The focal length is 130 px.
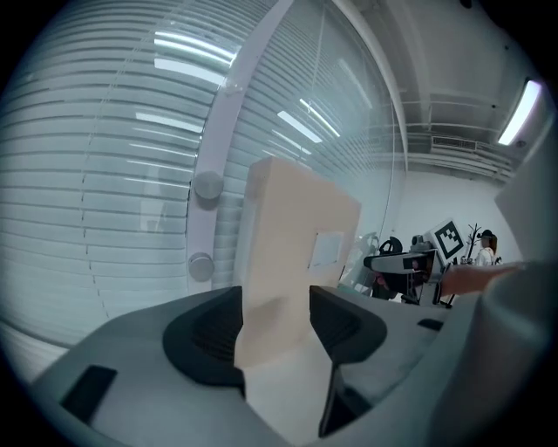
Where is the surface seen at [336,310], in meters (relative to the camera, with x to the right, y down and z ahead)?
(0.033, 0.049, 0.063)

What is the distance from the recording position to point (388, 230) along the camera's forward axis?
3.802 feet

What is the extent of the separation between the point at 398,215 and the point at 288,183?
2.388 meters

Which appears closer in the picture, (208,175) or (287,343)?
(208,175)

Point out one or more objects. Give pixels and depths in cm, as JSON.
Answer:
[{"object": "box", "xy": [296, 228], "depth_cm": 14.4}]

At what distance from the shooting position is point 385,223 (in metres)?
0.904

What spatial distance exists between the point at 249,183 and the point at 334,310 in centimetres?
13.1

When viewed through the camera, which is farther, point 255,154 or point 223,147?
point 255,154

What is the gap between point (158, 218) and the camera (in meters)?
0.128

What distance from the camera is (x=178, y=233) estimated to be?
0.147m

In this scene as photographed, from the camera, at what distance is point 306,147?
0.795 ft

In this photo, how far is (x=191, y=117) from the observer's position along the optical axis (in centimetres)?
11.9

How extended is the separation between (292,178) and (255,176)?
0.037 m

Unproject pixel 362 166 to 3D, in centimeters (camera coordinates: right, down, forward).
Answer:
(31.0, -21.2, 42.1)

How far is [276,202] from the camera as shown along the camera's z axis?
0.409 ft

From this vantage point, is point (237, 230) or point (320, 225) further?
point (237, 230)

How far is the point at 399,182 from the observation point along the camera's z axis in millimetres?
1214

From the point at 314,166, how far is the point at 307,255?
0.199 m
